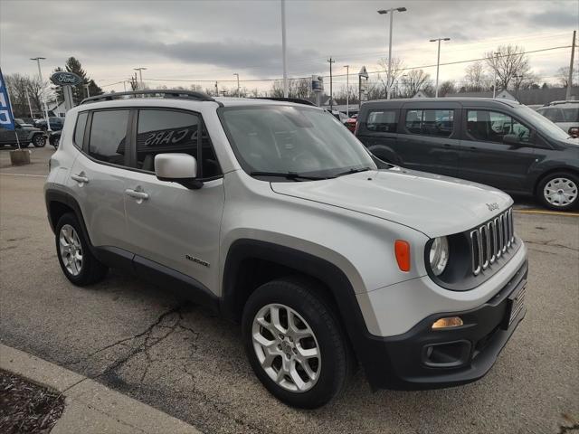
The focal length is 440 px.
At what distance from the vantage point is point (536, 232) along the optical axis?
638cm

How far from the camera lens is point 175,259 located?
10.5 ft

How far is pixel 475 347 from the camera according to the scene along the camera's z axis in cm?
232

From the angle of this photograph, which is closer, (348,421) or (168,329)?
(348,421)

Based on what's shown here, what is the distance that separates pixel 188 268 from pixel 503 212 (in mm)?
2114

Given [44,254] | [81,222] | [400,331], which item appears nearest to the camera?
[400,331]

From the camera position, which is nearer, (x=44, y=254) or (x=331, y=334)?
(x=331, y=334)

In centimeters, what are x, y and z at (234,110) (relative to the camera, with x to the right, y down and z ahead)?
(-39, -76, 315)

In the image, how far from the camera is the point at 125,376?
9.73ft

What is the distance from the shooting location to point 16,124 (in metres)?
26.6

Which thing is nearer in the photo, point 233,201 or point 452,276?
point 452,276

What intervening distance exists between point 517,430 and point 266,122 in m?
2.48

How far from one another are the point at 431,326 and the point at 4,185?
13.4 metres

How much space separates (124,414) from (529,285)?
3857 mm

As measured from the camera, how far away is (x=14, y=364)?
9.95 feet

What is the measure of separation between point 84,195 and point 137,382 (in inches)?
74.4

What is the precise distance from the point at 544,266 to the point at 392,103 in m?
5.20

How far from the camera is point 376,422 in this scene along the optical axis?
2.51 metres

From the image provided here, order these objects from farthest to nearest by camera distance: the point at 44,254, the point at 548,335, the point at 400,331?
the point at 44,254, the point at 548,335, the point at 400,331

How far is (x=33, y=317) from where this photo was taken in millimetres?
3891

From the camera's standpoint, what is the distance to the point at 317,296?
7.75ft

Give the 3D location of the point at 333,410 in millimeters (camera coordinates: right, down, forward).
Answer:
(258, 1139, 2598)

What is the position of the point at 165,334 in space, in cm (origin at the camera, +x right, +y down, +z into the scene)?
(-99, 94, 353)
